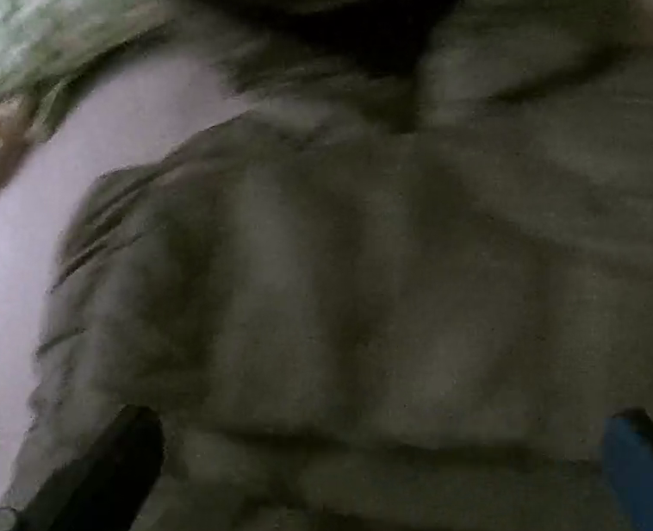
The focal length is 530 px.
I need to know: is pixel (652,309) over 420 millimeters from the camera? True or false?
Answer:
False
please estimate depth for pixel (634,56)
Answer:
About 250 millimeters
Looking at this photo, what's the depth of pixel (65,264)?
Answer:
About 323 millimeters
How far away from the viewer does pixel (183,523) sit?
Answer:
About 227 millimeters
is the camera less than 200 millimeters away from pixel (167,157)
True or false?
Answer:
False
